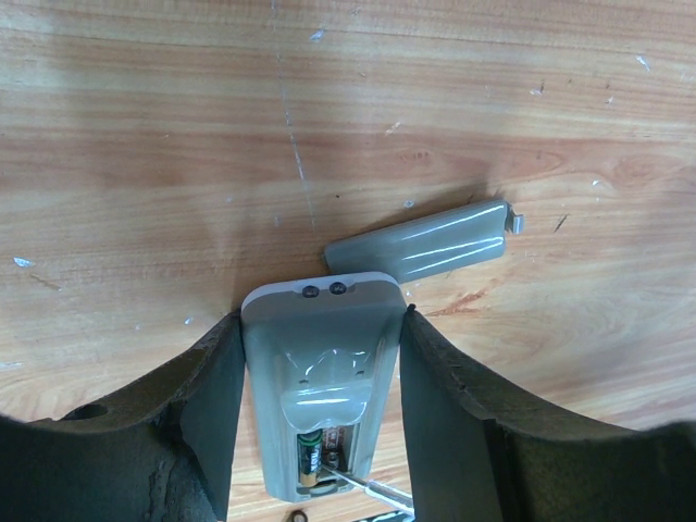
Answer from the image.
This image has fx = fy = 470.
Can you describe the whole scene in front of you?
I'm looking down at a scratched wooden surface, with my two dark gripper fingers on either side of a grey plastic remote. A loose grey cover lies just beyond it, and a thin metal tool reaches into the remote's lower end, where a battery shows.
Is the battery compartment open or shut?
Open.
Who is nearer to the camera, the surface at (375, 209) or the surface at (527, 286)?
The surface at (375, 209).
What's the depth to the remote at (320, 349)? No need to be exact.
139 mm from the camera.
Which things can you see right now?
I can see a grey remote, a loose grey cover, a battery, a thin metal tool, a wooden surface and my gripper fingers.
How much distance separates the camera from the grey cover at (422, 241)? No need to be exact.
144 mm from the camera.
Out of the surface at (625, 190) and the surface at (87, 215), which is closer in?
The surface at (87, 215) is the nearer one.
